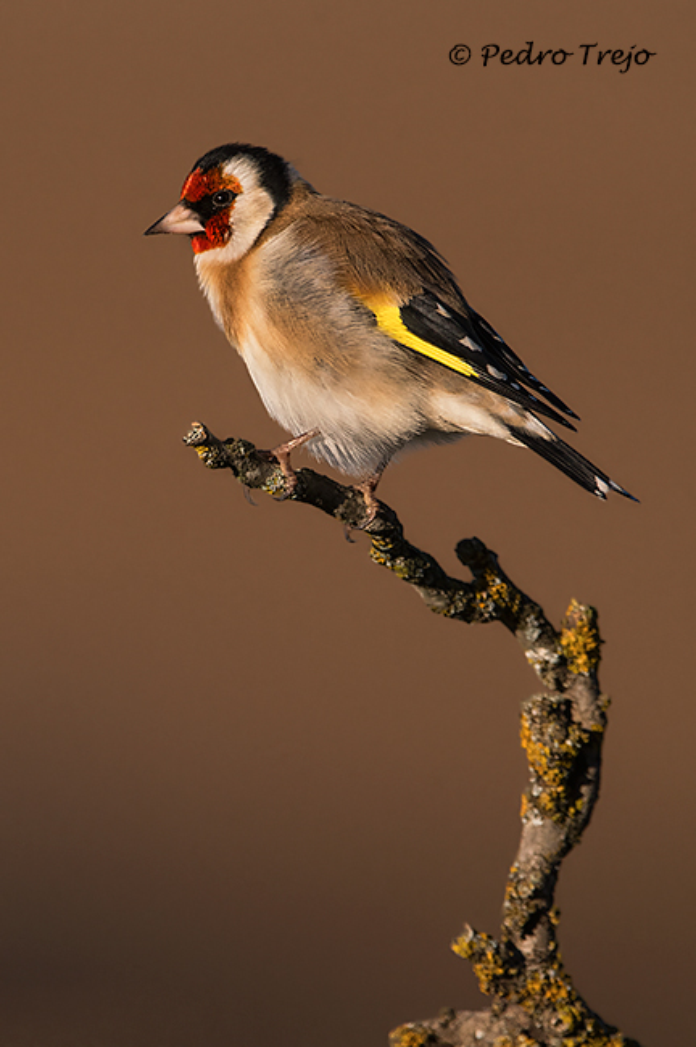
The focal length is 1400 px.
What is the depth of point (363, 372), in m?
0.297
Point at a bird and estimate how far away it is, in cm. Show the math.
Position in the image: (353, 326)
Opposite edges: (184, 190), (633, 500)
Apparent size = √((633 − 184)² + (500 − 190)²) = 546 px
Physical size ≈ 11.8 cm
Depth = focal length × physical size ÷ apparent size = 1400 × 11.8 ÷ 546 = 30.3 cm
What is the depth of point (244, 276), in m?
0.310
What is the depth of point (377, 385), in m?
0.297
